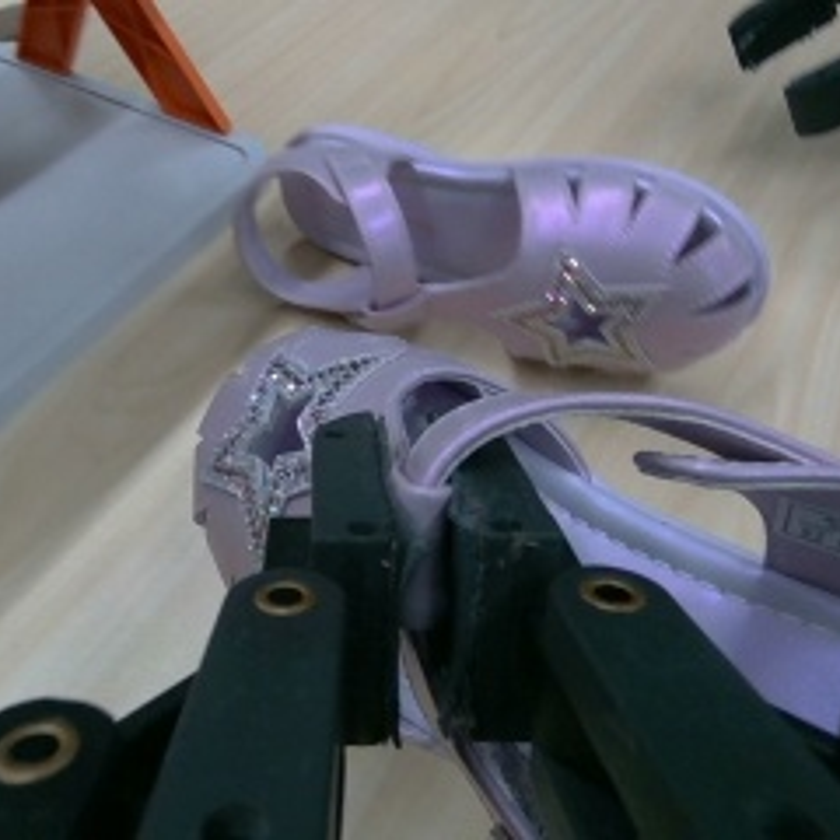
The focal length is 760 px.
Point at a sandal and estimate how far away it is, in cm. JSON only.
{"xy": [589, 253], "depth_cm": 21.9}
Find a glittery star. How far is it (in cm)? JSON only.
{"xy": [582, 316], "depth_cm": 22.6}
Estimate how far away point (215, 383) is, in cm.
27.6
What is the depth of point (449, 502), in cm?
9.2
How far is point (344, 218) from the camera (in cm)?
28.6
